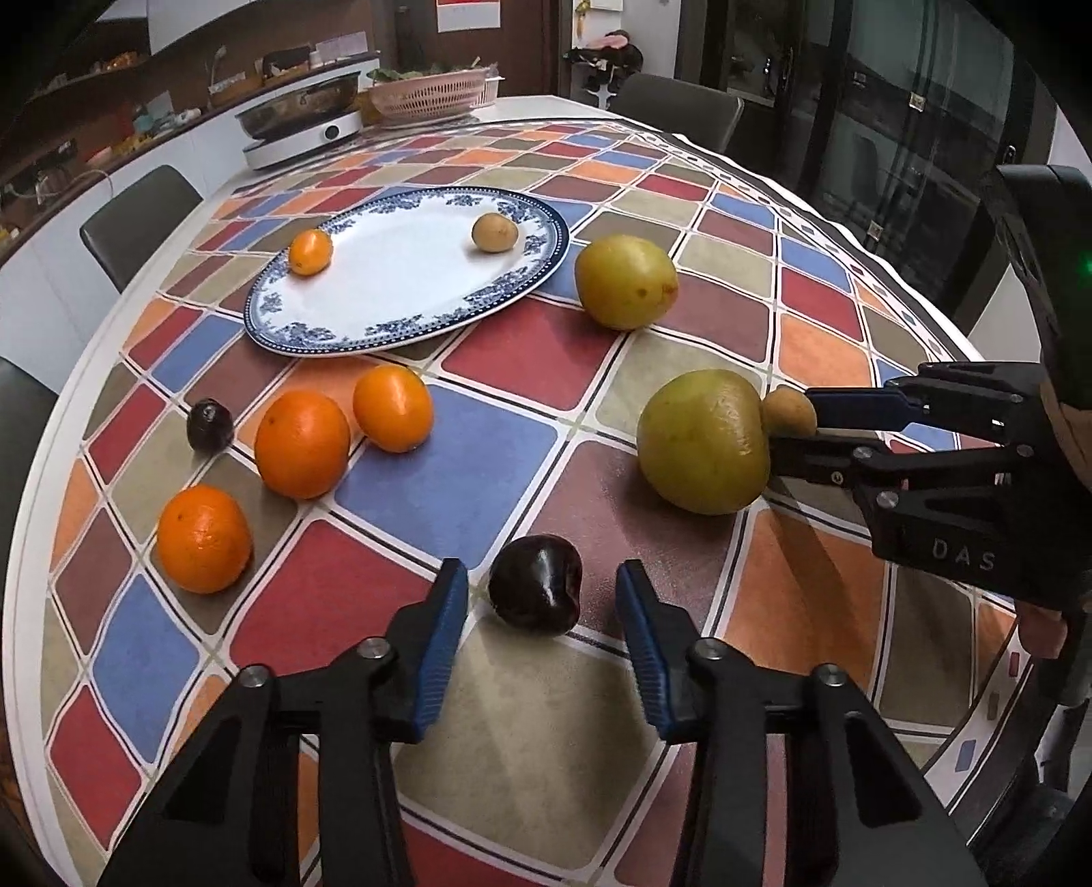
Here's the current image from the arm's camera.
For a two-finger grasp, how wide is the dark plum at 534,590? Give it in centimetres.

2.6

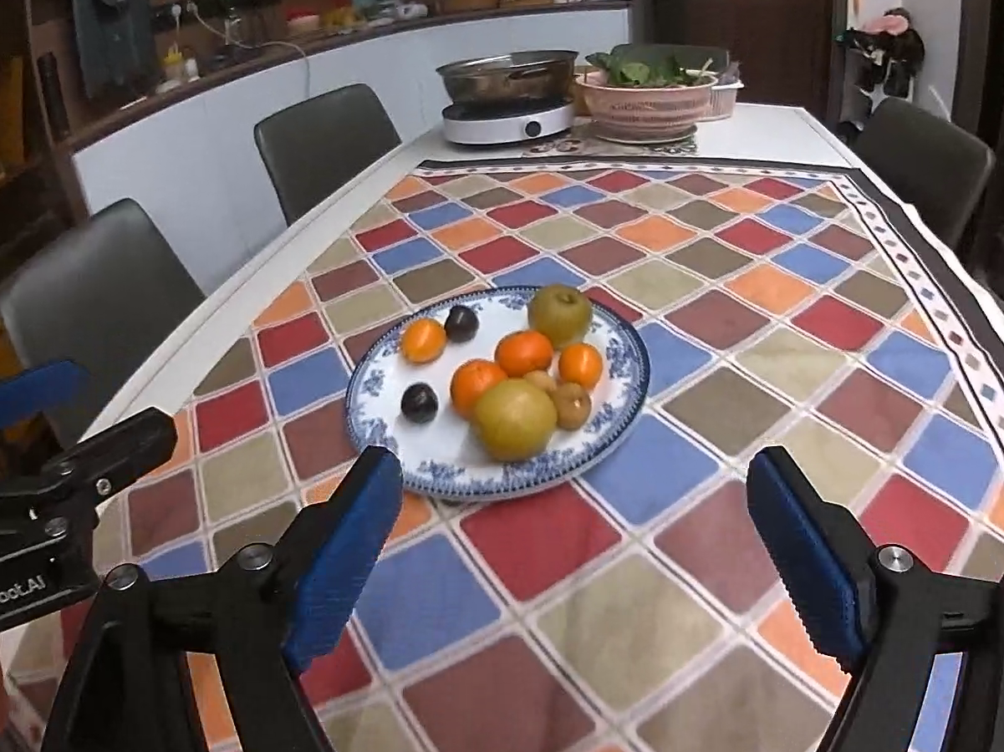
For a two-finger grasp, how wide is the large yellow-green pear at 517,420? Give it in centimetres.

4.8

